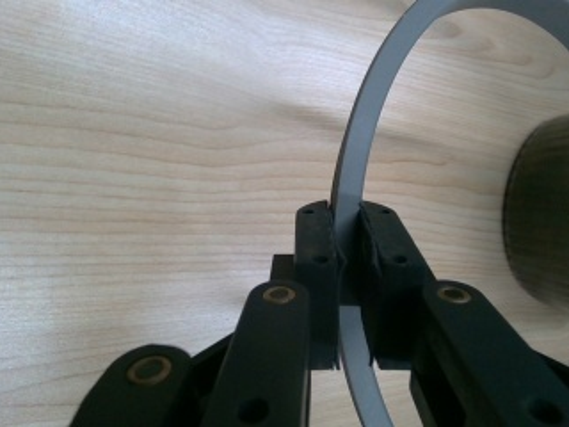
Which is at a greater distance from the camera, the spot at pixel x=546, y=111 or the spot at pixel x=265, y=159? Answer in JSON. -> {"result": "spot at pixel x=546, y=111"}
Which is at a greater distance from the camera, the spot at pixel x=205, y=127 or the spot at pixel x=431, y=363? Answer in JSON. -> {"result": "spot at pixel x=205, y=127"}
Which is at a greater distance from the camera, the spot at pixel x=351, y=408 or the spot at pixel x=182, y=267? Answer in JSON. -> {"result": "spot at pixel x=351, y=408"}
